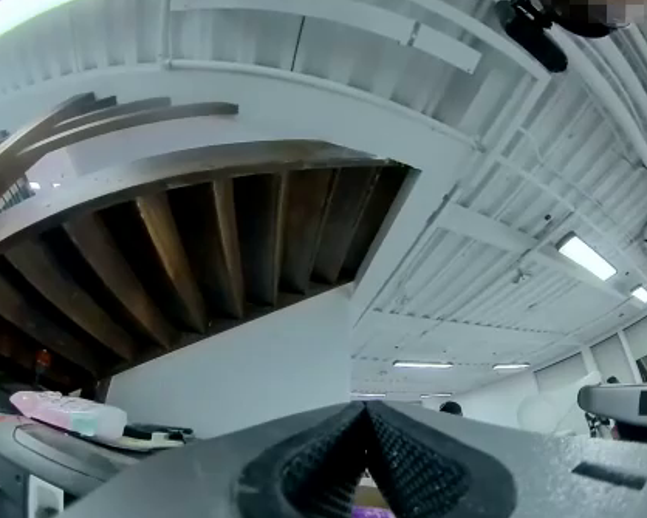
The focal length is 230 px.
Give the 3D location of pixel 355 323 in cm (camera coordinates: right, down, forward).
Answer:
(37.0, 77.6, 269.0)

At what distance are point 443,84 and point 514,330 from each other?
397.4 centimetres

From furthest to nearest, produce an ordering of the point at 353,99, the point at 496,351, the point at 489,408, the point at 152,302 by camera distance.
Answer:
the point at 489,408 > the point at 496,351 > the point at 152,302 > the point at 353,99

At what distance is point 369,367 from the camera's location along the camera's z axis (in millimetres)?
4569

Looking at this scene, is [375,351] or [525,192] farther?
[375,351]

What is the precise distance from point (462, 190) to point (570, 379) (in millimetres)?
6554

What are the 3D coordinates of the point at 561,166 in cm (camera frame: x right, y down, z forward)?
(168.3, -75.3, 115.3)

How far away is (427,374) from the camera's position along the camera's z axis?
4.74 meters

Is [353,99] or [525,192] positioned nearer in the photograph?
[353,99]

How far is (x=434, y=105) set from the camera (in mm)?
1122

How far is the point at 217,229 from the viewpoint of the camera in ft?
3.40

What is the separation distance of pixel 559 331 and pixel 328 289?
15.916 ft

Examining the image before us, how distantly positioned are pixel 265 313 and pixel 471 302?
244.0cm

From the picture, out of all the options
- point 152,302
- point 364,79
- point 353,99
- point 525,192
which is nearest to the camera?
point 353,99

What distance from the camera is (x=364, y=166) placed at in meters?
1.13

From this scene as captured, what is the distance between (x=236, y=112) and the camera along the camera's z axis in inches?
40.98

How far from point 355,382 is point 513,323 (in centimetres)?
407.1

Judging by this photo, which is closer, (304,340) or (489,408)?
(304,340)

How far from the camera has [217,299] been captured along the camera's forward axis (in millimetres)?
1528

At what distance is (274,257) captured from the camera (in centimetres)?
141.6

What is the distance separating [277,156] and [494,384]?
7.96 m

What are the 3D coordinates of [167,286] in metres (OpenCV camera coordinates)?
(-0.824, 0.129, 1.147)

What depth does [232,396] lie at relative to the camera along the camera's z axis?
1.47m
